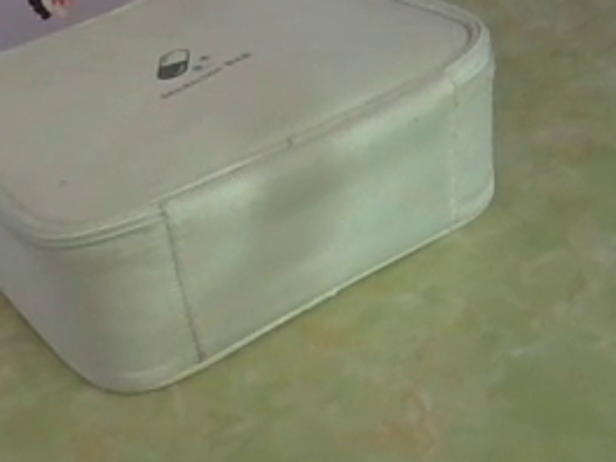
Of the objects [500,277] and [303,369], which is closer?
[303,369]

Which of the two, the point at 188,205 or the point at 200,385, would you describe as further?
the point at 200,385

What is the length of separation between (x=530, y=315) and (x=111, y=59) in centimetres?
25.8

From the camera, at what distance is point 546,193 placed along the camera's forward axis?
514mm

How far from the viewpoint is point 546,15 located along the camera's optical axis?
27.72 inches

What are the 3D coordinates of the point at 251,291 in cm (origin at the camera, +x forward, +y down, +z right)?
(42.3, 2.8, -2.6)

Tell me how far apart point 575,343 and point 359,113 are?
13.8 cm

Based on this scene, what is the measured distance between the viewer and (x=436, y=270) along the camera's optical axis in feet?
1.538

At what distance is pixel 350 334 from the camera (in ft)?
1.432

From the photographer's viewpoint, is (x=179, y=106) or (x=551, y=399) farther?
(x=179, y=106)

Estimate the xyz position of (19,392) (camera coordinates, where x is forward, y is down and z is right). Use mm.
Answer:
(426, 77, -139)

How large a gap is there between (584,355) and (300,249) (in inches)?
5.15

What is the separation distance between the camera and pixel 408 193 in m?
0.458

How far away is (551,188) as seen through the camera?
519 millimetres

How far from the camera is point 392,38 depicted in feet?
1.574

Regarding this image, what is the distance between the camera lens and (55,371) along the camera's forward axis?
1.431ft

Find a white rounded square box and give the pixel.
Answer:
(204, 158)

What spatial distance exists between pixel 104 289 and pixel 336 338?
115 mm
